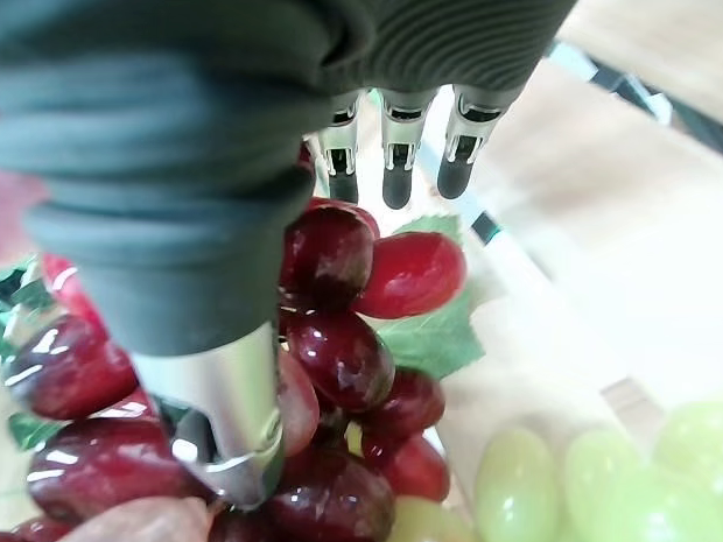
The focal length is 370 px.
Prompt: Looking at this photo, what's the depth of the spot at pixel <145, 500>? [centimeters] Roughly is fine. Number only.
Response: 9

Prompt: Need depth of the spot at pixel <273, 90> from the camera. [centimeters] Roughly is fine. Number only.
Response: 5

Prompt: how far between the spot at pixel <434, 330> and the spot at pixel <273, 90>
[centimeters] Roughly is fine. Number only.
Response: 14

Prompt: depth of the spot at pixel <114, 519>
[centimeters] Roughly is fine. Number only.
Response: 8

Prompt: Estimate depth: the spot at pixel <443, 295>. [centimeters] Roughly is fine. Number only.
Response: 12

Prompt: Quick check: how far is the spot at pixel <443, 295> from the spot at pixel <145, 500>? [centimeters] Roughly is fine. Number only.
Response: 10

